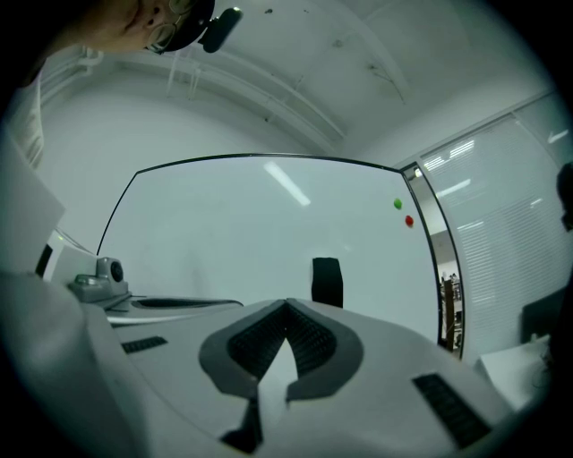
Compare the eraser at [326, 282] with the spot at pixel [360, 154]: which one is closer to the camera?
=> Closer: the eraser at [326, 282]
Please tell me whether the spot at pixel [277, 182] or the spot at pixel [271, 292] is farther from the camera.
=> The spot at pixel [277, 182] is further.
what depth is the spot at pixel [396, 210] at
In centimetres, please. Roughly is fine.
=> Depth: 33 centimetres.
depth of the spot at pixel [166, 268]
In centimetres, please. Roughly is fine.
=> The spot at pixel [166, 268] sits about 25 centimetres away.
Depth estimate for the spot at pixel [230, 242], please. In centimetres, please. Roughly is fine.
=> 28 centimetres from the camera.
